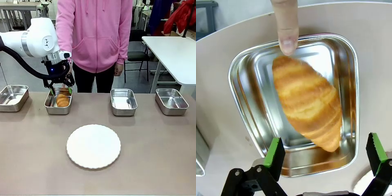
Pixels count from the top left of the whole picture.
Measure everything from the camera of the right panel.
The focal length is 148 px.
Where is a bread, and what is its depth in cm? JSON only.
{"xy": [306, 108], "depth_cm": 16.1}
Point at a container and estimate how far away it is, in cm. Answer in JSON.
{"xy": [348, 61], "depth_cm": 15.0}
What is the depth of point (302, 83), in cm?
15.6
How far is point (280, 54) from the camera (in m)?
0.172
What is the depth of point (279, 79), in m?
0.157
